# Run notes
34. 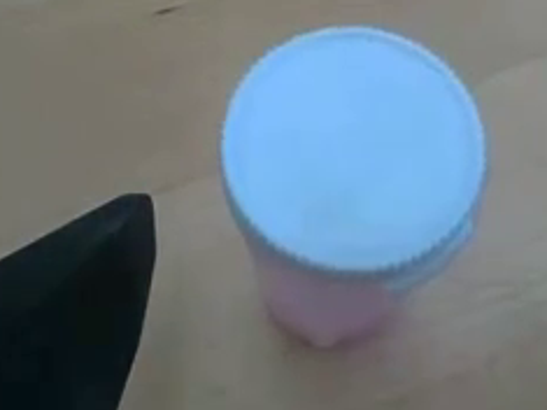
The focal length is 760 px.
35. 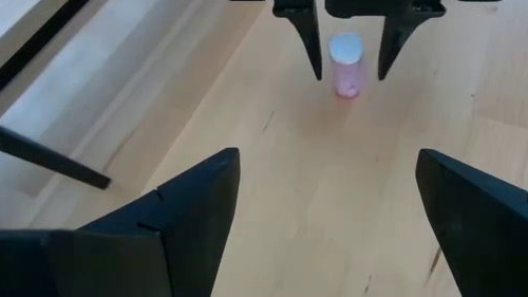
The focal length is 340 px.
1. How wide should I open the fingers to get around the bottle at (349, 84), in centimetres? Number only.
2.3
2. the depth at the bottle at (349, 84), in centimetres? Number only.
29.6
